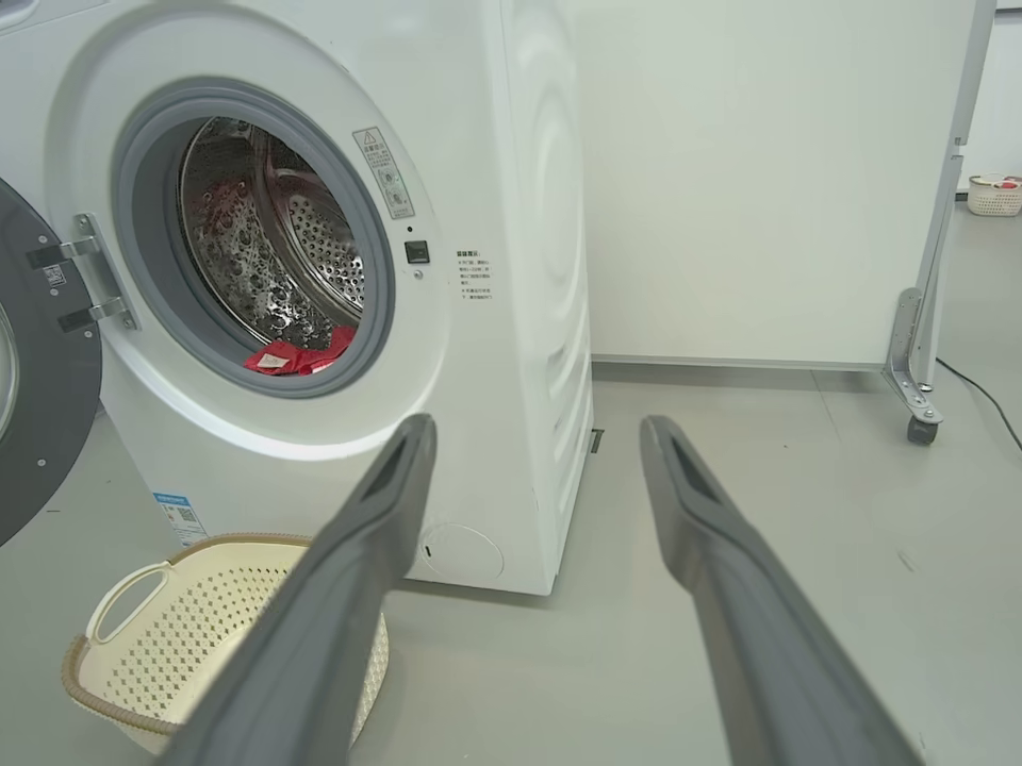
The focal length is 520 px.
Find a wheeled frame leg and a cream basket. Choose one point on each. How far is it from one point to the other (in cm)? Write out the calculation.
Wheeled frame leg: pixel (922, 429), depth ~ 83.2 cm
Cream basket: pixel (141, 671), depth ~ 54.4 cm
Gap in the image plane ~ 109.5 cm
Depth gap = 83.2 - 54.4 = 28.8 cm
Straight-line distance = sqrt(gap in the image plane**2 + depth gap**2) = sqrt(109.5**2 + 28.8**2) = 113.2 cm
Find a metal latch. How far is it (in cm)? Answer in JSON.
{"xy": [88, 246], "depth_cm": 53.9}
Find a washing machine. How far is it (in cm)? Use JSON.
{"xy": [377, 256], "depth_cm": 48.3}
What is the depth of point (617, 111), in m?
0.84
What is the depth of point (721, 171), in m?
0.84
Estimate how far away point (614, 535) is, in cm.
74.4
